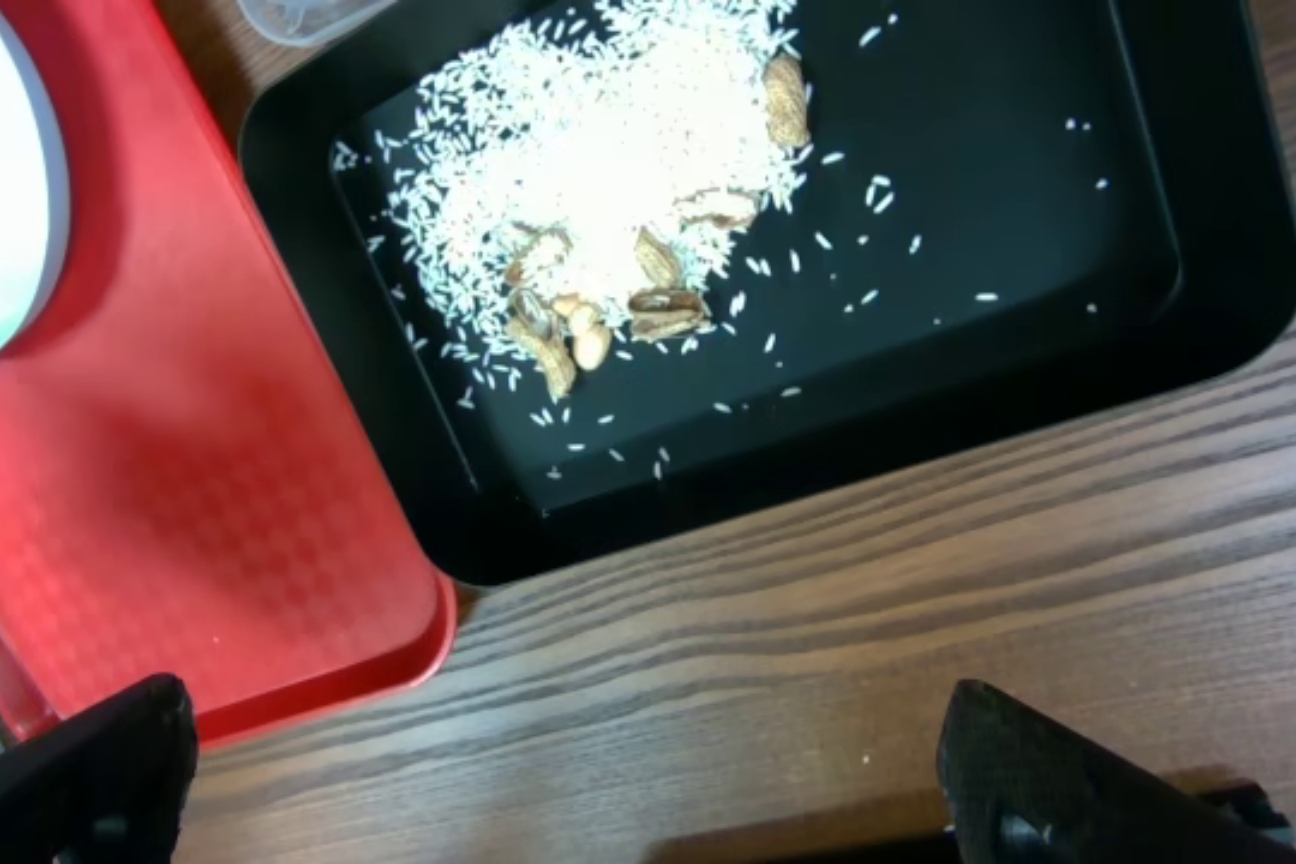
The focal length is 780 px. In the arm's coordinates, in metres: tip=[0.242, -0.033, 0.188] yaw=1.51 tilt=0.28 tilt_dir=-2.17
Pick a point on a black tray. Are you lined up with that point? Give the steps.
Black tray: at (1141, 272)
Spot straight below the gripper: (700, 377)
Offset right in the picture ≈ 0.130 m
Offset up in the picture ≈ 0.041 m
Picture right, in the arm's axes = (cos(yaw), sin(yaw)) = (cos(1.51), sin(1.51)) = (0.061, 0.998)
Picture up, in the arm's axes = (-sin(yaw), cos(yaw)) = (-0.998, 0.061)
Move = offset right × picture right + offset up × picture up = 0.130 × (0.061, 0.998) + 0.041 × (-0.998, 0.061) = (-0.033, 0.132) m
Goal = tip + move = (0.242, -0.033) + (-0.033, 0.132) = (0.209, 0.099) m
Length of the move = √((-0.033)² + 0.132²) = 0.136 m
Lined up (within 0.02 m)? 0.136 ≥ 0.02, so no
